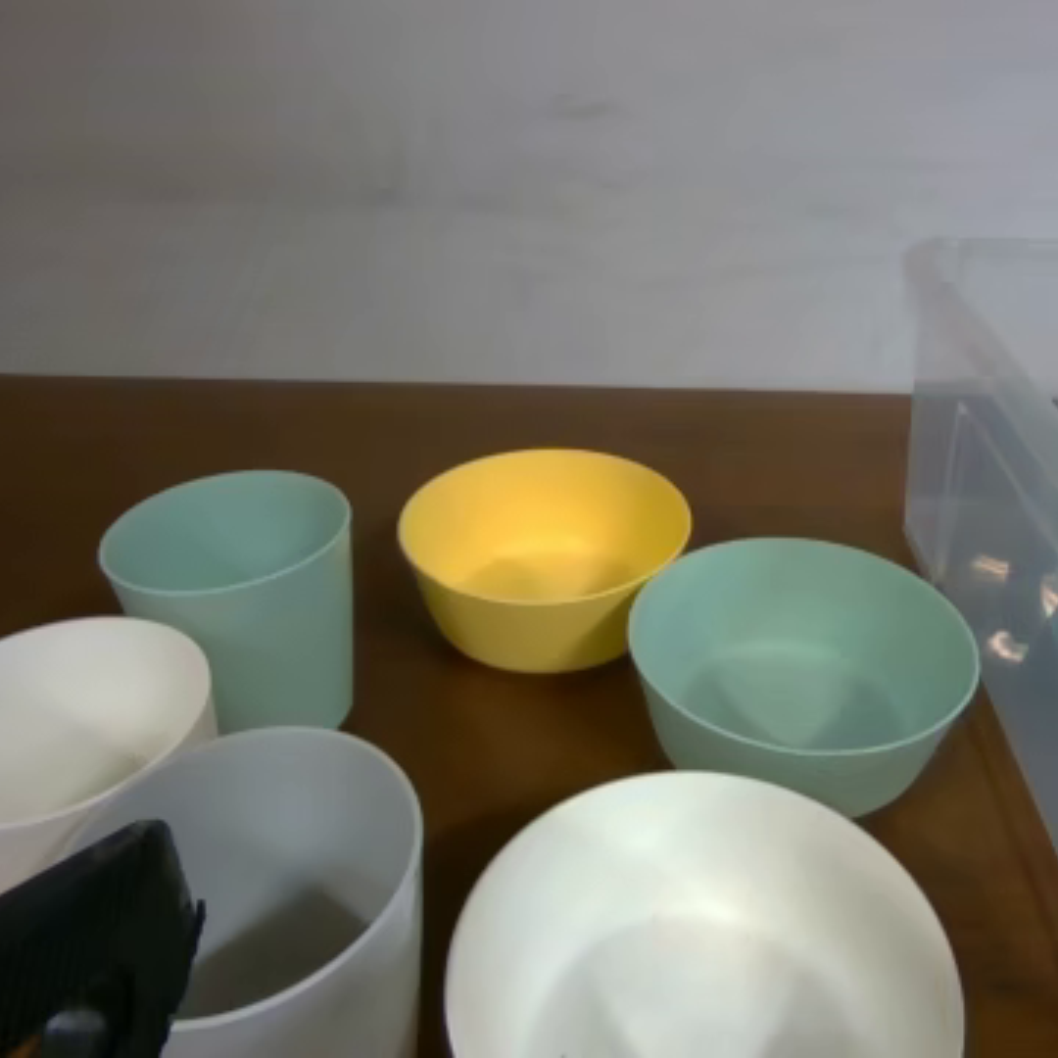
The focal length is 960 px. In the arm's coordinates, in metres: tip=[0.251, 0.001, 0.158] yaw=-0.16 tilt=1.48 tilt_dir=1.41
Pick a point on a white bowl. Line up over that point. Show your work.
White bowl: pixel (695, 924)
Spot straight below the gripper: below the image
Gap right in the image ≈ 0.015 m
Gap up in the image ≈ 0.112 m
Image right, in the arm's axes = (cos(yaw), sin(yaw)) = (cos(-0.16), sin(-0.16)) = (0.987, -0.159)
Image up, in the arm's axes = (-sin(yaw), cos(yaw)) = (0.159, 0.987)
Move = gap right · image right + gap up · image up = 0.015 · (0.987, -0.159) + 0.112 · (0.159, 0.987) = (0.033, 0.108) m
Target = tip + move = (0.251, 0.001) + (0.033, 0.108) = (0.284, 0.109) m
Length of the move = √(0.033² + 0.108²) = 0.113 m
Lined up to begin with (within 0.02 m)? 0.113 ≥ 0.02, so no
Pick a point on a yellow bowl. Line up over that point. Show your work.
Yellow bowl: pixel (545, 527)
Spot straight below the gripper: below the image
Gap right in the image ≈ -0.048 m
Gap up in the image ≈ 0.319 m
Image right, in the arm's axes = (cos(yaw), sin(yaw)) = (cos(-0.16), sin(-0.16)) = (0.987, -0.159)
Image up, in the arm's axes = (-sin(yaw), cos(yaw)) = (0.159, 0.987)
Move = gap right · image right + gap up · image up = -0.048 · (0.987, -0.159) + 0.319 · (0.159, 0.987) = (0.003, 0.322) m
Target = tip + move = (0.251, 0.001) + (0.003, 0.322) = (0.254, 0.323) m
Length of the move = √(0.003² + 0.322²) = 0.322 m
Lined up to begin with (within 0.02 m)? 0.322 ≥ 0.02, so no
